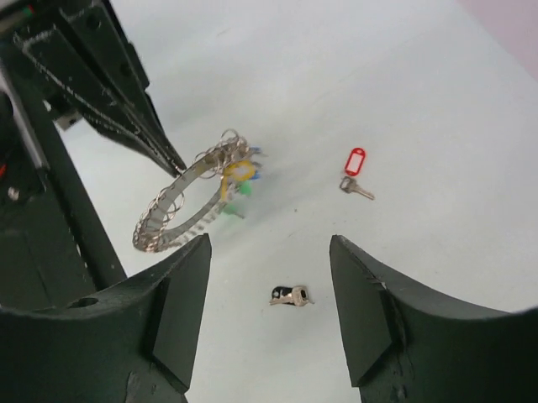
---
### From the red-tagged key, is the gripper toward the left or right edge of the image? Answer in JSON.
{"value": "left"}

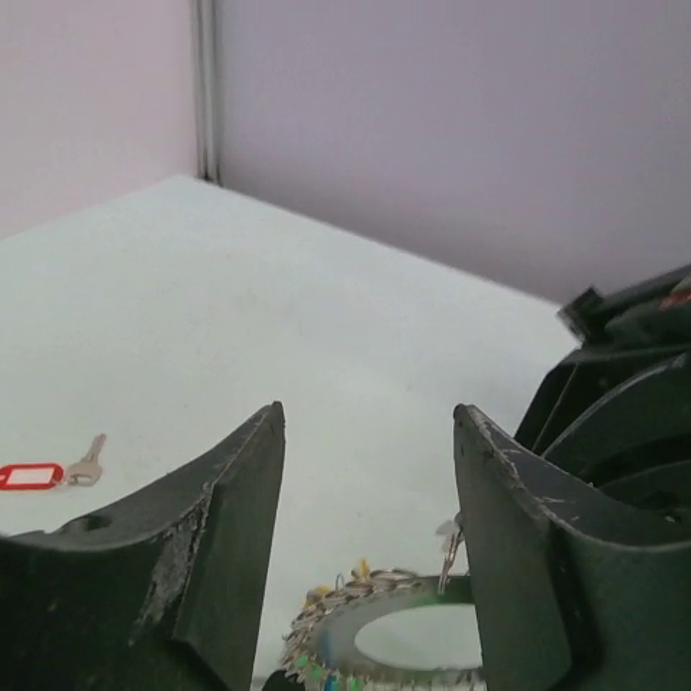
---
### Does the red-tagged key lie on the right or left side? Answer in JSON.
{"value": "left"}

